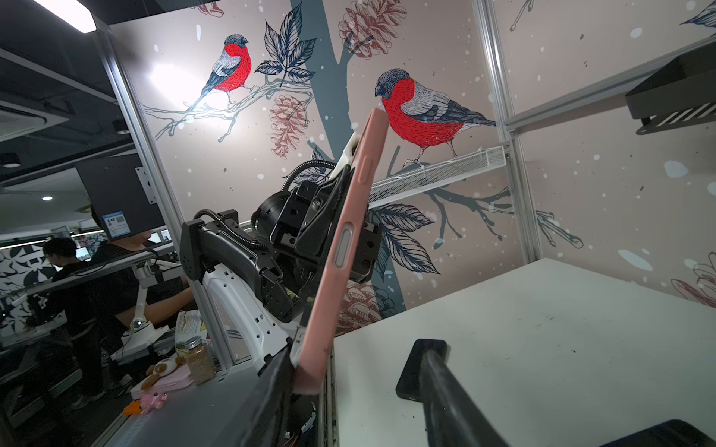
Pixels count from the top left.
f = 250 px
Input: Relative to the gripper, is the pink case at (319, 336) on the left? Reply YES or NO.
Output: YES
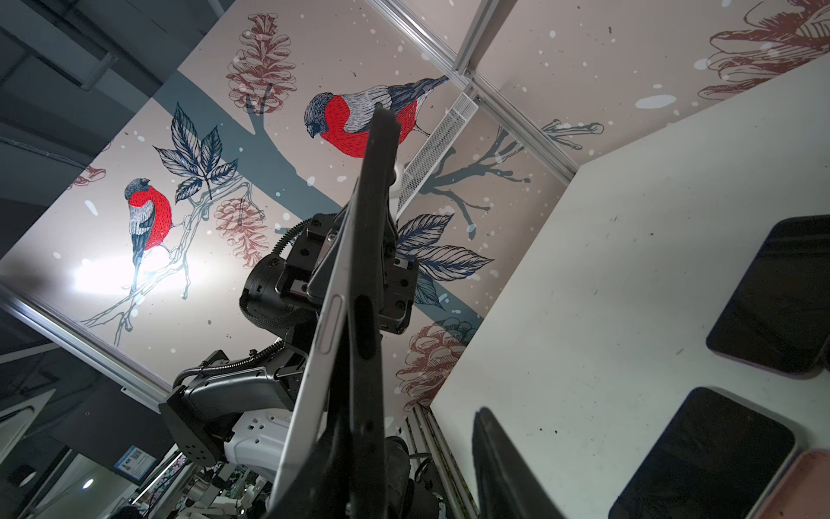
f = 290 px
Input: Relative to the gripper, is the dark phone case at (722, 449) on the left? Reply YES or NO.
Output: NO
